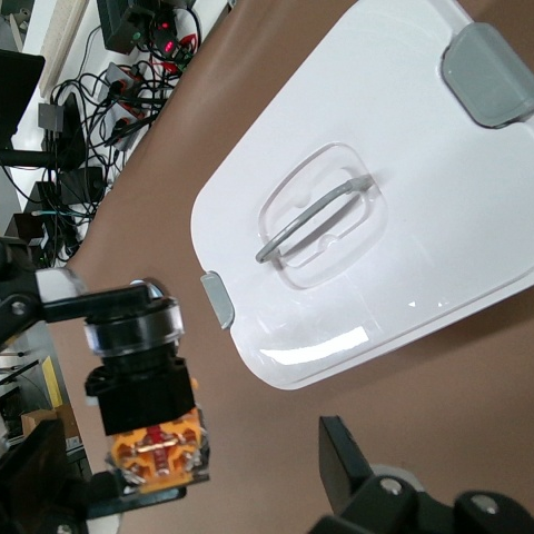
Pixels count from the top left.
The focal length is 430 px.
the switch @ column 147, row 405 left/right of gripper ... left
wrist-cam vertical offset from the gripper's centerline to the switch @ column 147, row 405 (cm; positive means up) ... +1
